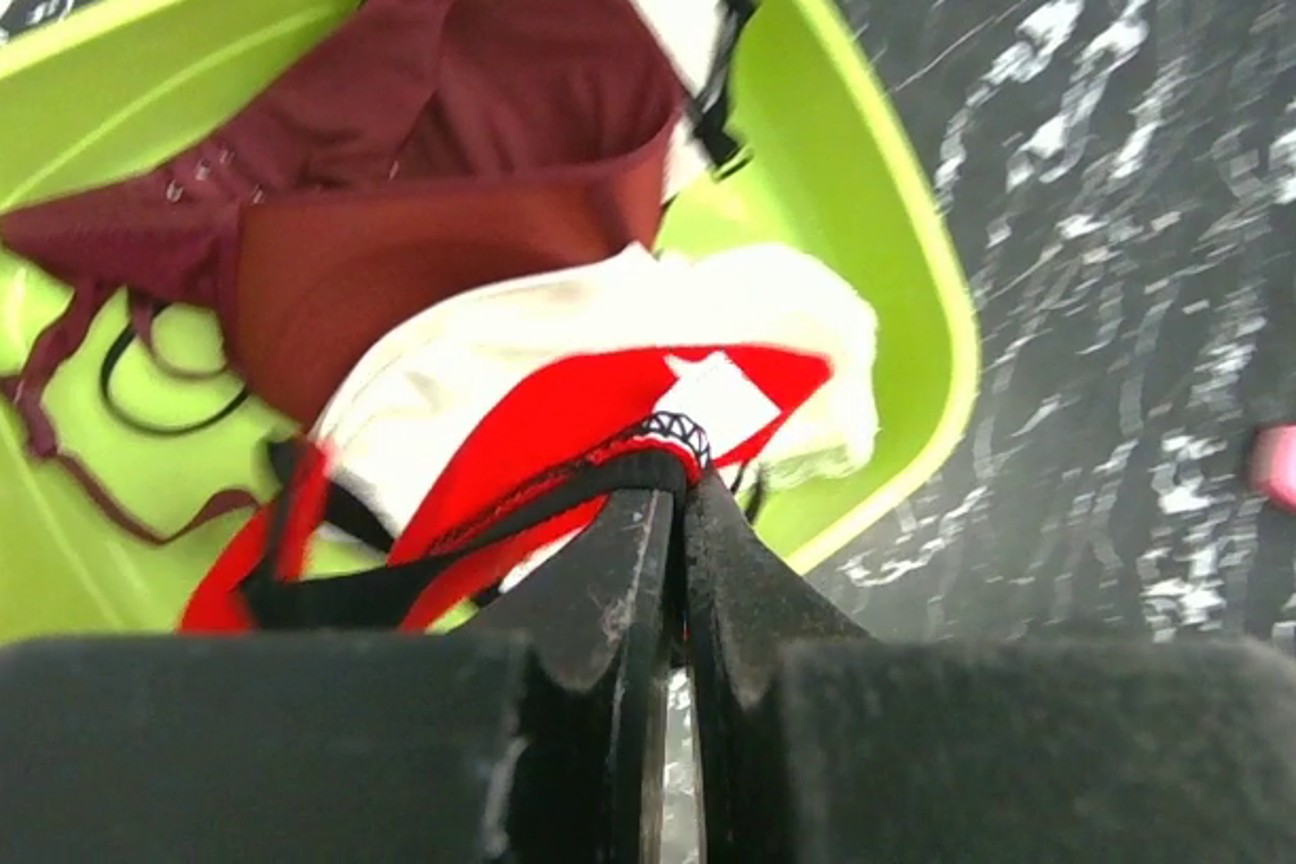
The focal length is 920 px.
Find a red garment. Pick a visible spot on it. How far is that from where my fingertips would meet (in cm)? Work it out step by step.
Where the fingertips would meet: at (678, 480), depth: about 14.9 cm
Red garment: at (380, 208), depth: about 30.6 cm
Ahead = object depth - fingertip depth = 30.6 - 14.9 = 15.7 cm
Right of the fingertips: about -10.2 cm
Down from the fingertips: about -7.1 cm
Straight-line distance = sqrt(ahead^2 + right^2 + down^2) = sqrt(15.7^2 + (-10.2)^2 + (-7.1)^2) = 20.0 cm
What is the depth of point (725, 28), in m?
0.35
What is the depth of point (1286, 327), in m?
0.50
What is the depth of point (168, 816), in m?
0.03
